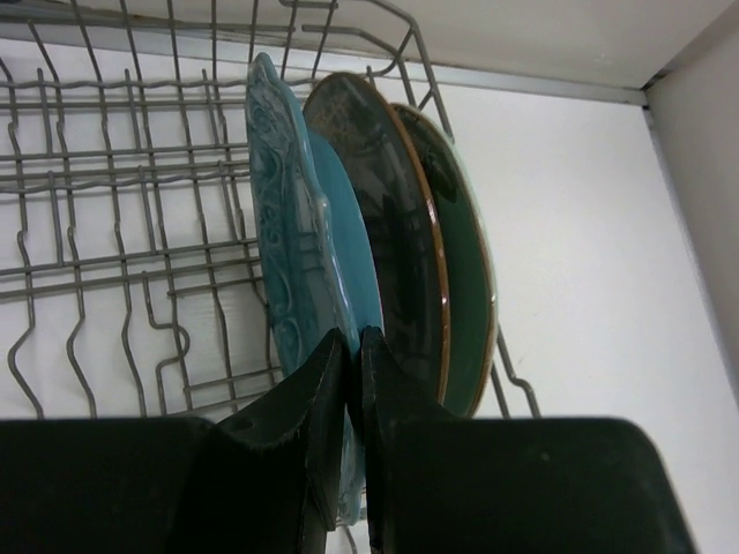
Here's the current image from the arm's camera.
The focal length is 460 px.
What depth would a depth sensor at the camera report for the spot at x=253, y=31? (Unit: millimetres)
359

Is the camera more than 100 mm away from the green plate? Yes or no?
yes

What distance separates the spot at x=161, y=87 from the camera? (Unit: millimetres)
372

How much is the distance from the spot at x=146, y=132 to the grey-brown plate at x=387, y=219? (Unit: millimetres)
270

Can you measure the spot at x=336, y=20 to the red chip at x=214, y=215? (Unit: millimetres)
red chip not visible

